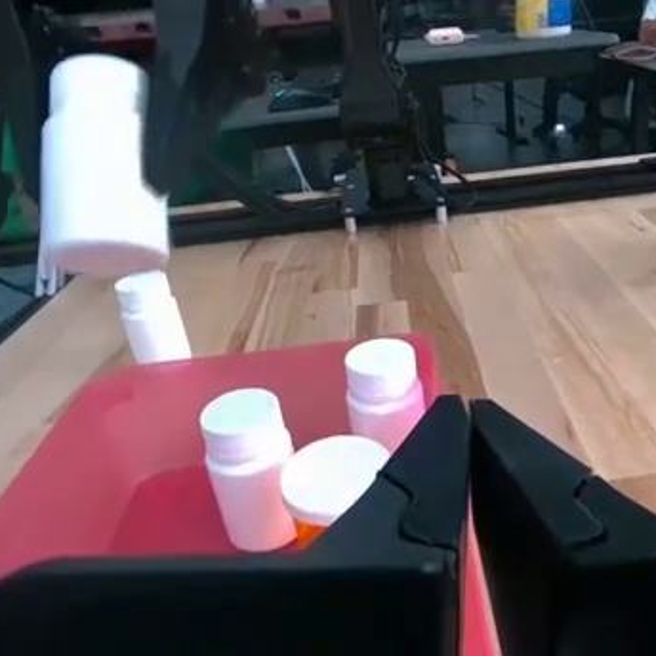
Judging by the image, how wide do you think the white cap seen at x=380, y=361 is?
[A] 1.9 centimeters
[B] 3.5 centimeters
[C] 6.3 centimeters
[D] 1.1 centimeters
B

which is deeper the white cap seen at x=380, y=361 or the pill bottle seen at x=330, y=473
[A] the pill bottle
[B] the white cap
B

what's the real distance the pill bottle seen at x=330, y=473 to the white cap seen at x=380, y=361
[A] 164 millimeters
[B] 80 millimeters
B

